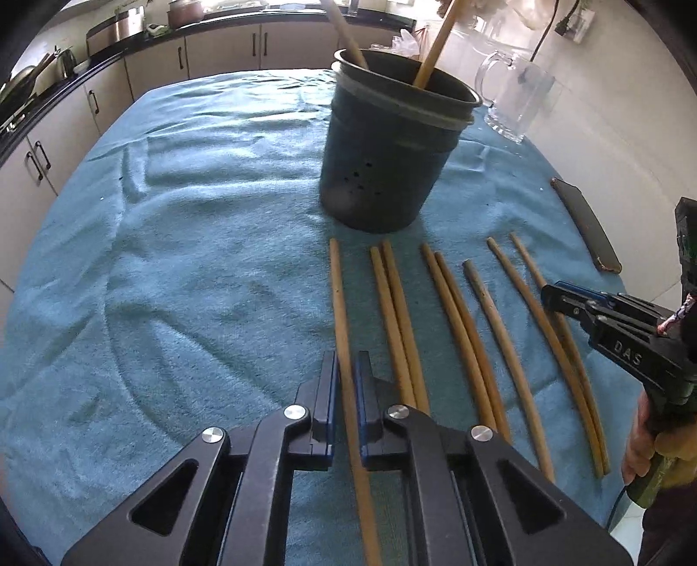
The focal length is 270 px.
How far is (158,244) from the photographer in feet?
0.47

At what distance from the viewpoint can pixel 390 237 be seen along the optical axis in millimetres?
174

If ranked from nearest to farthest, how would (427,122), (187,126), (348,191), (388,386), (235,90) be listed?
(427,122) < (388,386) < (348,191) < (187,126) < (235,90)

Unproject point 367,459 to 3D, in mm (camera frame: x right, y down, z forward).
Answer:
(6, 48, 65)

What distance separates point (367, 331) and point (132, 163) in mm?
264

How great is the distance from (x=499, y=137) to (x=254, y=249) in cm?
40.2

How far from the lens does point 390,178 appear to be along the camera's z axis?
0.13m

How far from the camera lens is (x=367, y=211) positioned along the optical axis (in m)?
0.16

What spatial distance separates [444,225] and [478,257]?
0.04 meters

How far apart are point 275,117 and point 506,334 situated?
286mm

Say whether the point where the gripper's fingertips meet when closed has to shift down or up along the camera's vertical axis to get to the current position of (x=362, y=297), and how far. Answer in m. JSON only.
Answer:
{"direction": "up", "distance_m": 0.031}

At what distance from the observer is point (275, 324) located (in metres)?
0.13

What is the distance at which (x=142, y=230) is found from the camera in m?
0.14

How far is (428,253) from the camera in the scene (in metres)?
0.17

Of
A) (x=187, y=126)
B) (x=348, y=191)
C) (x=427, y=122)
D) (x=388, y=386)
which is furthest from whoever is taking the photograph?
(x=187, y=126)

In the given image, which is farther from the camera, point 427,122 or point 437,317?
point 437,317

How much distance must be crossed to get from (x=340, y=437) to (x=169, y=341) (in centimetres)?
10.0

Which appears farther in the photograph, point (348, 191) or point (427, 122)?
point (348, 191)

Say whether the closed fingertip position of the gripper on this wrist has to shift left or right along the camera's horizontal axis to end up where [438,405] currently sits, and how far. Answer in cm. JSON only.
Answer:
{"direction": "right", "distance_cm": 4.8}

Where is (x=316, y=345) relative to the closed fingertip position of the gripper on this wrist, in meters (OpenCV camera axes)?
(-0.015, -0.007, 0.002)

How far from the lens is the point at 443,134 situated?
0.352 ft

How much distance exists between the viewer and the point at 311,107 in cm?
25.3

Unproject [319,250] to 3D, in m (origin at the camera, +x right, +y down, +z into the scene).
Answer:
(-0.016, -0.024, 0.160)

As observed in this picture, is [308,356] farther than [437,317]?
No

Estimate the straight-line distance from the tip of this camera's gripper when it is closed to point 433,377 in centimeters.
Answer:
4.9

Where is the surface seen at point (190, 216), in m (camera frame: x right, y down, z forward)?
(-0.107, -0.051, 0.156)

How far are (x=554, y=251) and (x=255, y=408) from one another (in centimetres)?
28.7
